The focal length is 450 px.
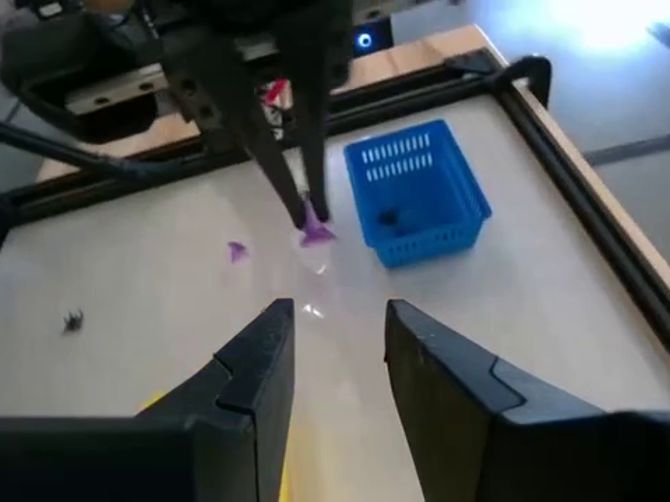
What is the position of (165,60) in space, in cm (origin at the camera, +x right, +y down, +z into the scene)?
(-6.2, -7.0, 16.2)

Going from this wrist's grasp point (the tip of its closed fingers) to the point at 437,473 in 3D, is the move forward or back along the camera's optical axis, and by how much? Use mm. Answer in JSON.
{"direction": "back", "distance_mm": 30}

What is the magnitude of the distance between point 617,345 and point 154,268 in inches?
18.80

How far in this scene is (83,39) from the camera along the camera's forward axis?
162mm

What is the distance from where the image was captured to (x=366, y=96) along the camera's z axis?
0.634 metres

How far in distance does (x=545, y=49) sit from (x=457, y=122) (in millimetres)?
1818

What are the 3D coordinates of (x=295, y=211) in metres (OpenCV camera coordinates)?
(-0.016, -0.015, 0.175)

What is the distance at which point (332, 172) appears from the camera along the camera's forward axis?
22.64 inches

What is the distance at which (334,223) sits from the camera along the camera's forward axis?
0.519 meters

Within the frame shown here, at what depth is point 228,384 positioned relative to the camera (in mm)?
65

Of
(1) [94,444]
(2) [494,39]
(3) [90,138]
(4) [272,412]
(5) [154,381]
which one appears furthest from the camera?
(2) [494,39]

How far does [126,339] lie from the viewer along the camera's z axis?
0.478m

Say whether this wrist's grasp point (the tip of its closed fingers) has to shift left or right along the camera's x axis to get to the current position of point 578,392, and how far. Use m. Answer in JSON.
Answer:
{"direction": "right", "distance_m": 0.179}

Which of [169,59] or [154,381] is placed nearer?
[169,59]

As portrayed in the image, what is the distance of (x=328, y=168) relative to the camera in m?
0.583

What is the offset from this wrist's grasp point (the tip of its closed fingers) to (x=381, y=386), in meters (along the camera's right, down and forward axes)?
(0.035, 0.097, 0.276)

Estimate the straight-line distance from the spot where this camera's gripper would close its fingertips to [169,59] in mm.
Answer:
121

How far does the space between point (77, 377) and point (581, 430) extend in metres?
0.523

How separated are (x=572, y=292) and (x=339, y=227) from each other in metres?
0.237

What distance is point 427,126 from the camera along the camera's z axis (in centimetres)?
49.7

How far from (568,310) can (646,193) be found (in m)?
1.335

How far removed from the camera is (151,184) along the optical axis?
641mm

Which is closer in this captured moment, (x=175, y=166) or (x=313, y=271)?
(x=313, y=271)

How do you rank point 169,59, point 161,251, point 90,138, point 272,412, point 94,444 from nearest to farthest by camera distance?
point 94,444, point 272,412, point 169,59, point 90,138, point 161,251

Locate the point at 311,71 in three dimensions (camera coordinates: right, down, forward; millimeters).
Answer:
(-9, -68, 171)

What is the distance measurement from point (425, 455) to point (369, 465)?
293 millimetres
